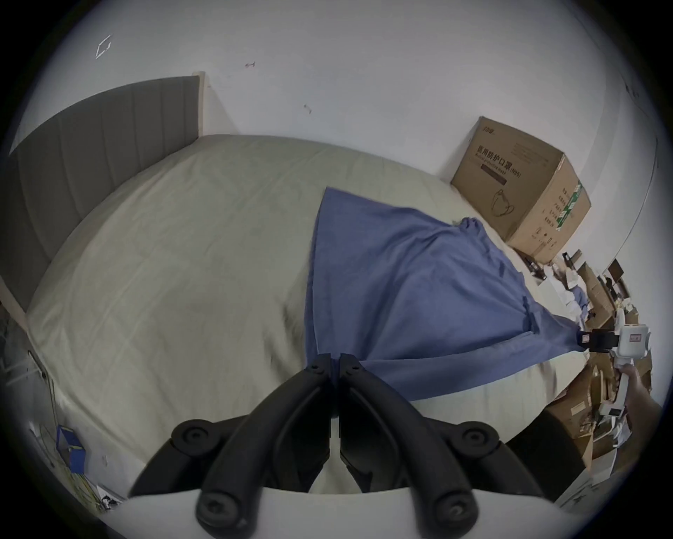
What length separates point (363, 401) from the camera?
0.07 meters

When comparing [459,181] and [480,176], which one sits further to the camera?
[459,181]

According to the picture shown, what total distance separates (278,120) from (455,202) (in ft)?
3.12

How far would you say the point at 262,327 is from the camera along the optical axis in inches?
8.52

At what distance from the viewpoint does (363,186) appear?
56.1 centimetres

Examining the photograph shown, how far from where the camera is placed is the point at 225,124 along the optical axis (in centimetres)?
76.8

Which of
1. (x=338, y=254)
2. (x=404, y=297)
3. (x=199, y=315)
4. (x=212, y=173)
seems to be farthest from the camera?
(x=212, y=173)

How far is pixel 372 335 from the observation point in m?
0.24

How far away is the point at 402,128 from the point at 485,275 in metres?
0.89

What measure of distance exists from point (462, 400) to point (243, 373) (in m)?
0.28

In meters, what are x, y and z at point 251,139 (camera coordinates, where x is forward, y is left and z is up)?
(0.742, 0.395, 0.609)

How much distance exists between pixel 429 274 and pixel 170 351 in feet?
1.35

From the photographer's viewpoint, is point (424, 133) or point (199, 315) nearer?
point (199, 315)

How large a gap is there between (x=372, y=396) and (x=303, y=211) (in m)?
0.38

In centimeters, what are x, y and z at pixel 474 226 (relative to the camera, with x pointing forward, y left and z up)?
(53.1, -43.9, 14.0)

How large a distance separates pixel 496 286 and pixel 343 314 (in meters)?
0.38

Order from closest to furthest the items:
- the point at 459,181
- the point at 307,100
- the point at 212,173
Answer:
1. the point at 212,173
2. the point at 307,100
3. the point at 459,181

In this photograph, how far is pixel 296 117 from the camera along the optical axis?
0.80m

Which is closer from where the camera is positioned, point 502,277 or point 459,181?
point 502,277

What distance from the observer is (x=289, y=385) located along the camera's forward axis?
0.243 ft

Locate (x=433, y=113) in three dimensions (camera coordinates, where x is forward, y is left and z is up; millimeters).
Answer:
(759, -509, 830)

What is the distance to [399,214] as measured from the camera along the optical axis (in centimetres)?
47.3

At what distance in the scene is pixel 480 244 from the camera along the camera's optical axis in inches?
19.16
